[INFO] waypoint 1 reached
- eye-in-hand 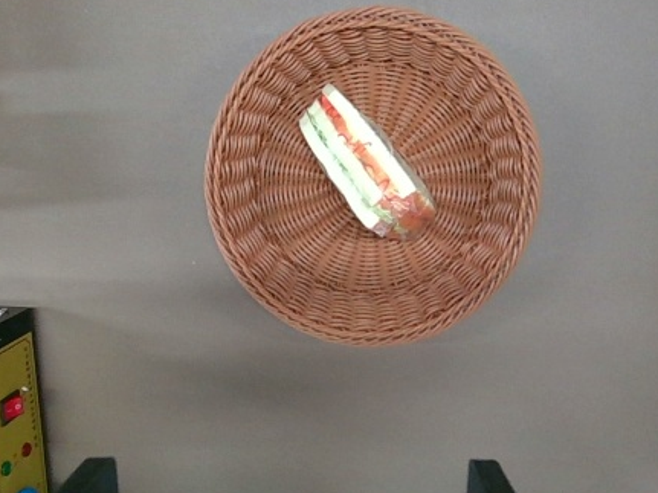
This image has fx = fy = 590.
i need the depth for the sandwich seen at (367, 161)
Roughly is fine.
about 47 centimeters

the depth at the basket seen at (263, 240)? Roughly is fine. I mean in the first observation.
about 57 centimeters

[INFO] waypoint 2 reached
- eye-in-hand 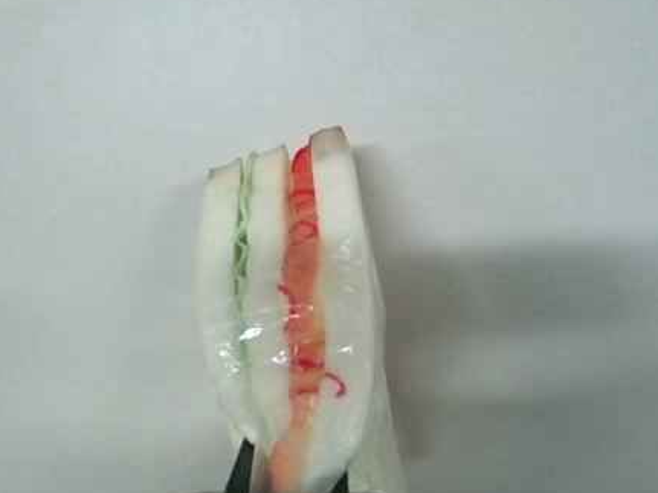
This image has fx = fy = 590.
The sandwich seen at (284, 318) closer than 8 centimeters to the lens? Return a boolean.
false

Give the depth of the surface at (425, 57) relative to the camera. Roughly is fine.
about 21 centimeters

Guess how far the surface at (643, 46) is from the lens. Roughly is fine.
about 20 centimeters

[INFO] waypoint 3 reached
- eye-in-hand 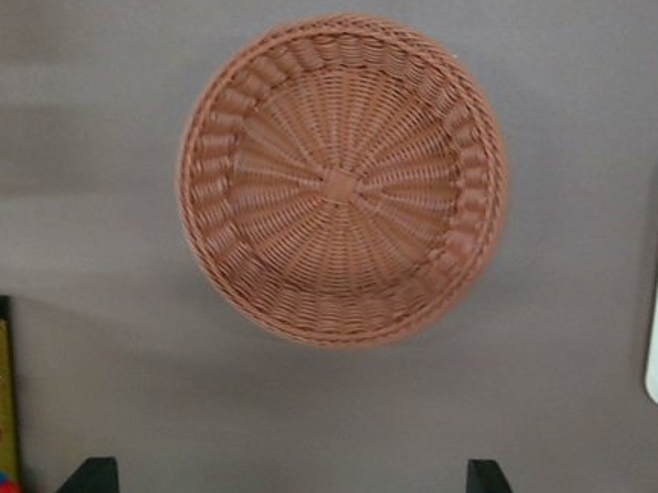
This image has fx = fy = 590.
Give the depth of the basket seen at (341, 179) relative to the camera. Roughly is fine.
about 58 centimeters

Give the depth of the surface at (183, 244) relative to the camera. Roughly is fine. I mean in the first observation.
about 60 centimeters

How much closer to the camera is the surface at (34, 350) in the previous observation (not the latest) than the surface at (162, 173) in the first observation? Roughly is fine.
35 centimeters

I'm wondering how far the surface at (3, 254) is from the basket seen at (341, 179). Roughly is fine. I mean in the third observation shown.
about 36 centimeters

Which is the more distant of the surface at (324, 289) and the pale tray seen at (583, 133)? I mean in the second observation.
the pale tray seen at (583, 133)

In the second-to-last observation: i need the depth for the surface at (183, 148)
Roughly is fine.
about 22 centimeters

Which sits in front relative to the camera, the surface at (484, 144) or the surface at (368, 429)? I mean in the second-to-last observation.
the surface at (368, 429)

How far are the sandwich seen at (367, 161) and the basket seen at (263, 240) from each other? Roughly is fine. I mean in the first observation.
about 15 centimeters

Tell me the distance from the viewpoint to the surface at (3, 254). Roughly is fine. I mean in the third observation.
about 63 centimeters

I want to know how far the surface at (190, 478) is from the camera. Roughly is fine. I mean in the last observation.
about 65 centimeters

